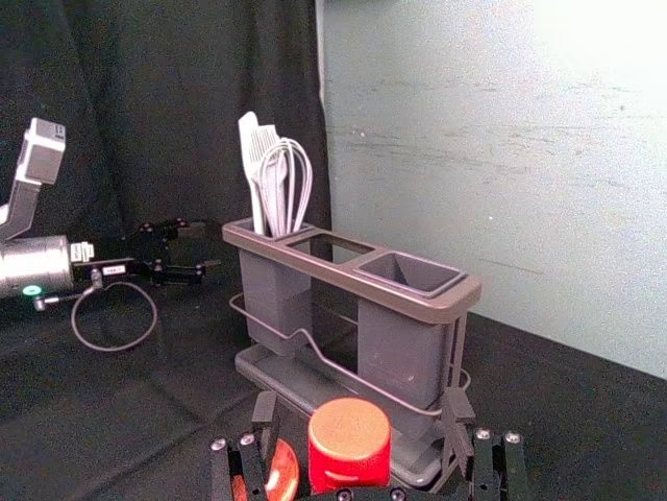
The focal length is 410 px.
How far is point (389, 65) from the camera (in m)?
0.853
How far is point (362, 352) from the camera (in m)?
0.310
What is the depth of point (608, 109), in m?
0.626
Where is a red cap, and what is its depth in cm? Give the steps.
Location: (348, 428)
Endpoints: (309, 445), (390, 445)
Size in pixels = 390 − 309 = 81 px
Real size ≈ 2.7 cm
Depth = focal length × real size / size in pixels = 410 × 2.7 / 81 = 13.7 cm
